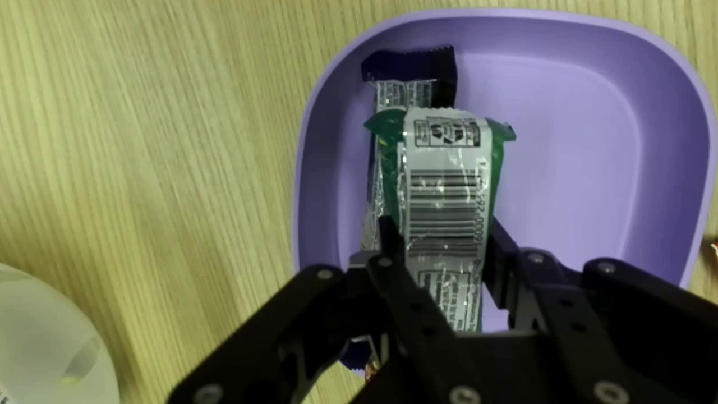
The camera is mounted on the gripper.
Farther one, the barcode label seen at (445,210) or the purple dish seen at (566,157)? the purple dish
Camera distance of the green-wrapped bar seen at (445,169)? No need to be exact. approx. 6 inches
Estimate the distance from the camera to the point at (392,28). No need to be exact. approx. 7 inches
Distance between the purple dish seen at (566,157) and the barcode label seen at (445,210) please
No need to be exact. approx. 4 inches
